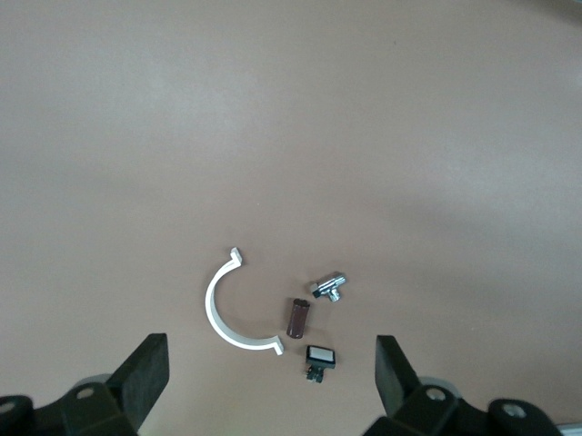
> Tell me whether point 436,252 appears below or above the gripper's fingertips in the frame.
Above
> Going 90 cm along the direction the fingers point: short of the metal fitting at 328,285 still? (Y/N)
N
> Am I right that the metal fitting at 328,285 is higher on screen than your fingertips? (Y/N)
Y
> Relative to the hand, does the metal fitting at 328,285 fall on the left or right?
Right
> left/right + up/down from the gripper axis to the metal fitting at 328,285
6.7 cm right, 7.9 cm down
